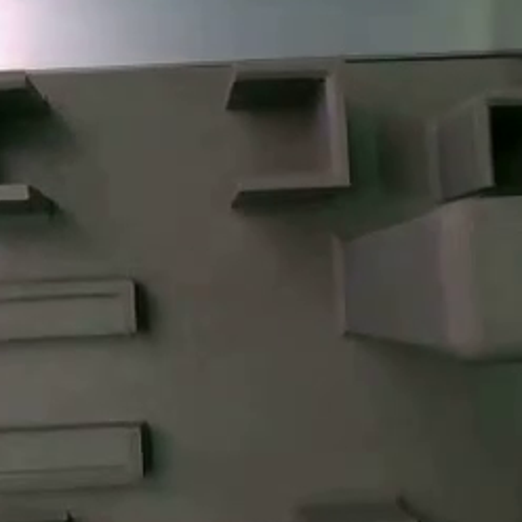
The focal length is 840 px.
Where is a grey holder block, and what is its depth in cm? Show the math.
Pixel: (485, 280)
Opposite edges: (471, 201), (478, 360)
Size in pixels = √((478 − 471)² + (360 − 201)²) = 159 px
Real size ≈ 2.8 cm
Distance = focal length × real size ÷ size in pixels = 840 × 2.8 ÷ 159 = 14.8 cm
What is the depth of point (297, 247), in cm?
28.0
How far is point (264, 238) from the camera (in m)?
0.280
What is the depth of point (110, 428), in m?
0.267
